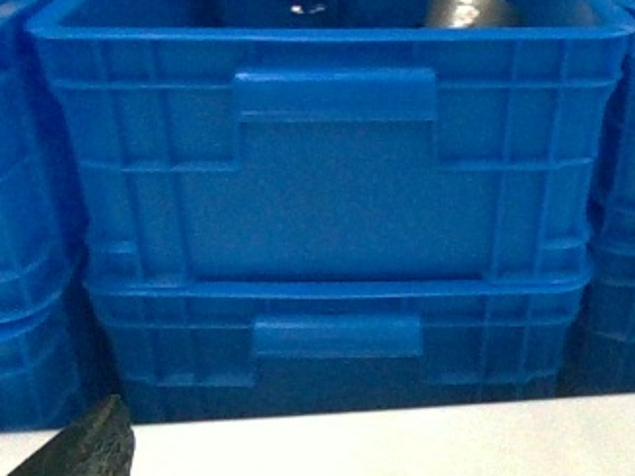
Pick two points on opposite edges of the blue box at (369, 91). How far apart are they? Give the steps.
Real size ≈ 29.4 cm
Edges: (58, 95), (613, 89)
Size in the image = sqrt((613 - 58)^2 + (95 - 89)^2) = 555 px
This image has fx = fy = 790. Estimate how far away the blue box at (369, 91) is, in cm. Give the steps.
Depth = focal length * real size / size in the image = 790 * 29.4 / 555 = 41.8 cm
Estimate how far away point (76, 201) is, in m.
0.474
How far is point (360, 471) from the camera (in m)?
0.420
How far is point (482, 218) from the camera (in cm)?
46.0
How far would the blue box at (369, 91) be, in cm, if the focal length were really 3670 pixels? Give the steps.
Depth = focal length * real size / size in the image = 3670 * 29.4 / 555 = 194.4 cm
